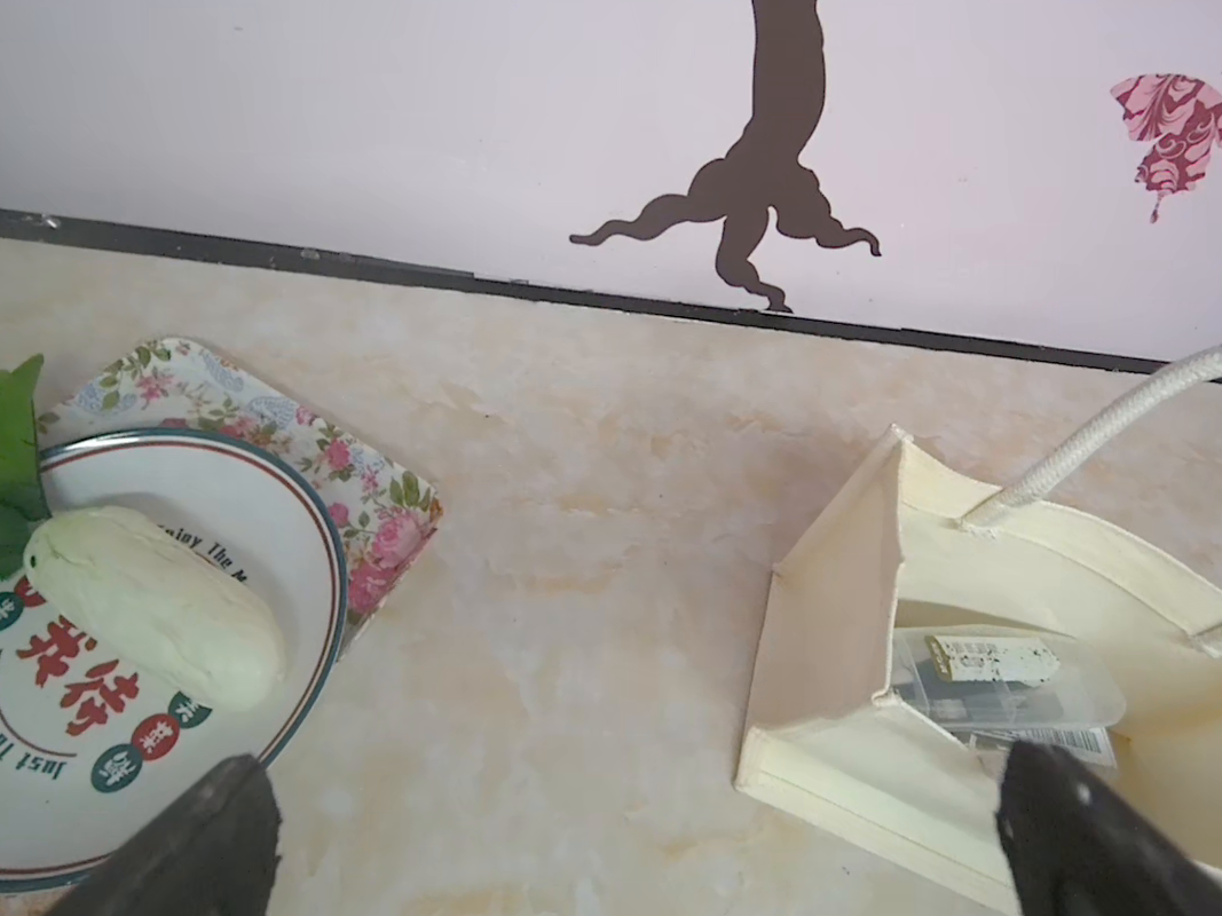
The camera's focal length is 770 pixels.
With the least rotation, the arm should get the canvas bag at (930,547) off the edge of the image. Should the camera yaw left or right?
Answer: left
If the robot turned its wrist camera as little as possible so that the canvas bag at (930,547) just slipped out of view, would it turn left or right?
Answer: left
